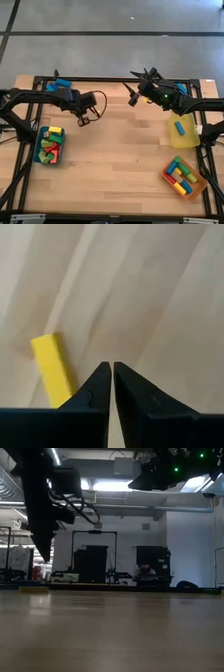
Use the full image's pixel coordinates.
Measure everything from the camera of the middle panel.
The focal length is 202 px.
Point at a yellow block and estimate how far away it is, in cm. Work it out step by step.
Location: (52, 370)
Edge pixels: (41, 374), (66, 366)
Size in pixels = √((66 − 41)² + (374 − 366)²) = 26 px
True size ≈ 2.6 cm
Distance from the camera = focal length × true size / size in pixels = 202 × 2.6 / 26 = 20.2 cm
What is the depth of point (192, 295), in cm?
15.9
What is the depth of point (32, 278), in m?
0.196
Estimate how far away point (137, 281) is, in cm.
16.9
